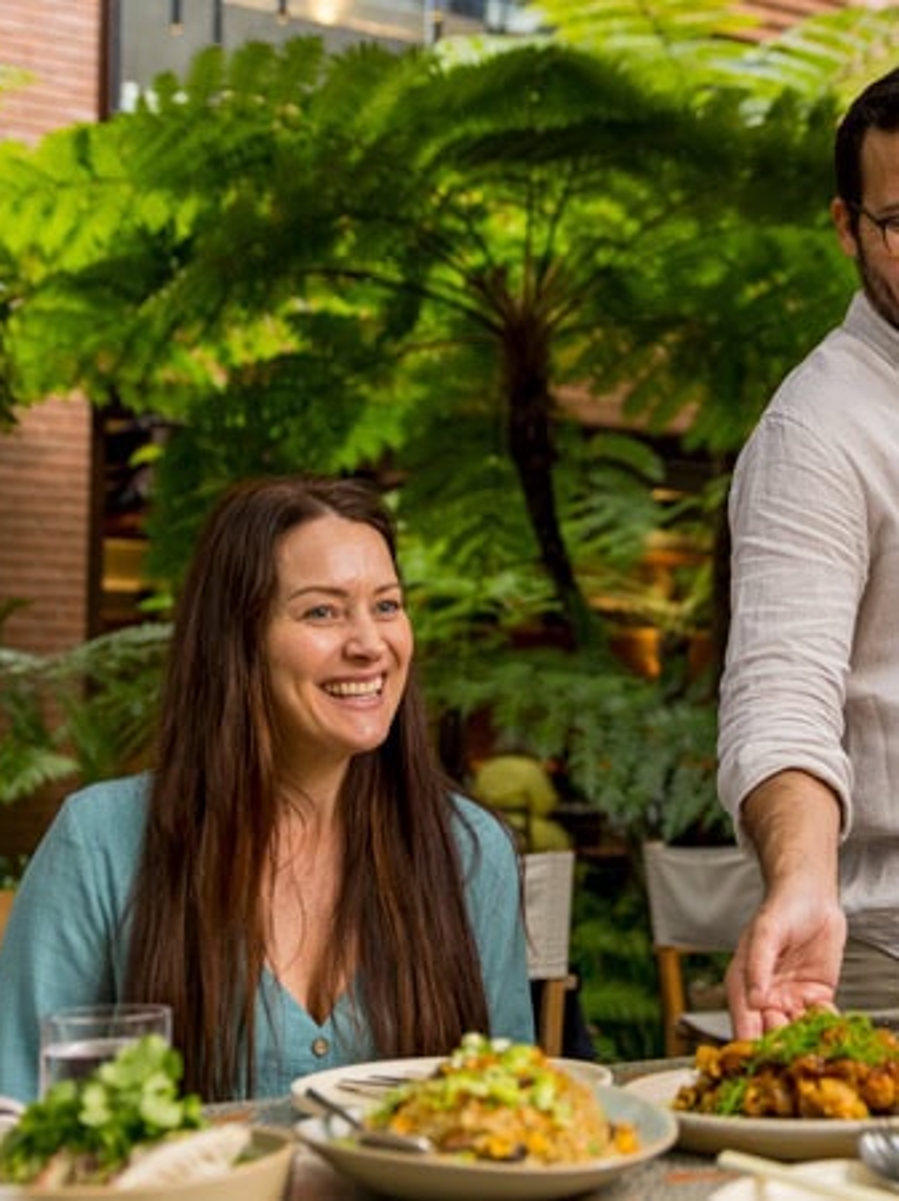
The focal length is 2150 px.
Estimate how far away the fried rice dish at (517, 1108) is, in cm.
144.1
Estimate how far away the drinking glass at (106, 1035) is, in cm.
143.6
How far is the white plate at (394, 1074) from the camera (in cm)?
172.7
